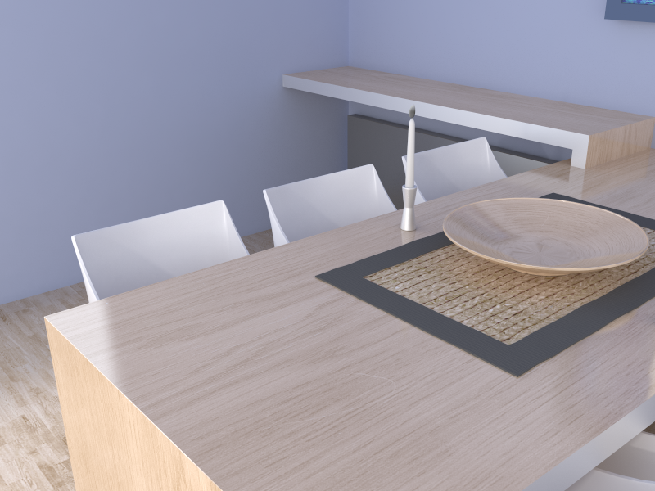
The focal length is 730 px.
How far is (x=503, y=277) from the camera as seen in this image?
1.72 meters

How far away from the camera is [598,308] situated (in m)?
1.56

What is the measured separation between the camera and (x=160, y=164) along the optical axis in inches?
140

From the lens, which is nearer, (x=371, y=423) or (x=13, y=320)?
(x=371, y=423)

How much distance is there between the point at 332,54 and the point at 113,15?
1262 millimetres

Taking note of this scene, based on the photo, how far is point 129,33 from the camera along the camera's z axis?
3.27 meters

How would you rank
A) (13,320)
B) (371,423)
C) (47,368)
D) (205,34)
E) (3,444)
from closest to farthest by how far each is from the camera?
(371,423)
(3,444)
(47,368)
(13,320)
(205,34)

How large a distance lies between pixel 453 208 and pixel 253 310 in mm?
862

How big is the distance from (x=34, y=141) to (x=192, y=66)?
0.82 m

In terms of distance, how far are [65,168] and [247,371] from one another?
88.0 inches

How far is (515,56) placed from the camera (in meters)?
3.24

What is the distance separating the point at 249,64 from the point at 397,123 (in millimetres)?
845

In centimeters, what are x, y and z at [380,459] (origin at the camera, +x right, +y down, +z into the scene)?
(8, 33, 111)

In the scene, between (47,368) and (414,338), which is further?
(47,368)

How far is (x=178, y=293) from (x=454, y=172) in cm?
138

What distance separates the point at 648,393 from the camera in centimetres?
127

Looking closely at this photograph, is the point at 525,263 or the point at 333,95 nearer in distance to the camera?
the point at 525,263

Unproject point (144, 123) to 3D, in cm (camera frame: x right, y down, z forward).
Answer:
(-86, -57, 343)

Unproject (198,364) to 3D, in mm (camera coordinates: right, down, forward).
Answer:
(-244, 226, 1377)

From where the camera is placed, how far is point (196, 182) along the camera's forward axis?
12.1ft

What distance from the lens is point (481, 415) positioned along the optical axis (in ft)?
3.98

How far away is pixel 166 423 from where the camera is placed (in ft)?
3.95

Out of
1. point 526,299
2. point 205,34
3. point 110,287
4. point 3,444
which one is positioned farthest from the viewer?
point 205,34
